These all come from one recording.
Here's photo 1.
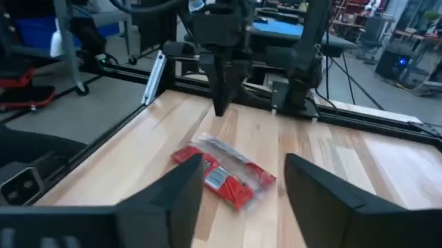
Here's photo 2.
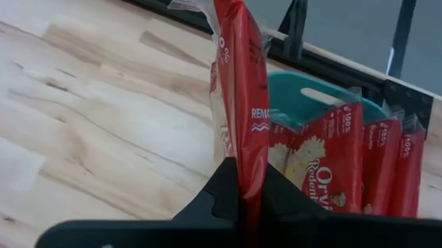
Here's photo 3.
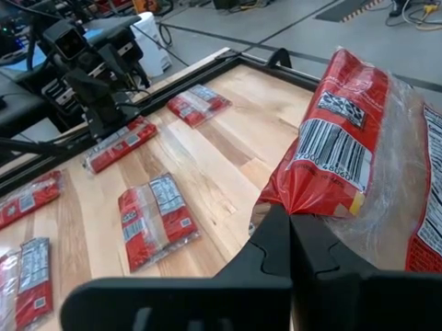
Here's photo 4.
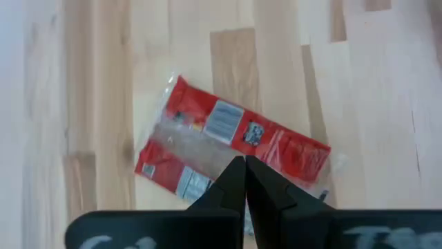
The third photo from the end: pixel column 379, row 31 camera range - 143 cm.
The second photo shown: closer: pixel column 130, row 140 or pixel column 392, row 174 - Pixel column 392, row 174.
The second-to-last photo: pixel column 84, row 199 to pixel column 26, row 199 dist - 14 cm.
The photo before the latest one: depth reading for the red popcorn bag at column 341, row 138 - 12 cm.
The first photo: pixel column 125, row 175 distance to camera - 35 cm.
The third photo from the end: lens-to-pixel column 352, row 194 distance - 19 cm.
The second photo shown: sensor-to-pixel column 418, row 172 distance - 20 cm.
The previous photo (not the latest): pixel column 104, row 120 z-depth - 75 cm.
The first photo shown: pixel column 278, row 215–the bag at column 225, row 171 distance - 11 cm.
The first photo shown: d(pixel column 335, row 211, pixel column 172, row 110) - 51 cm.
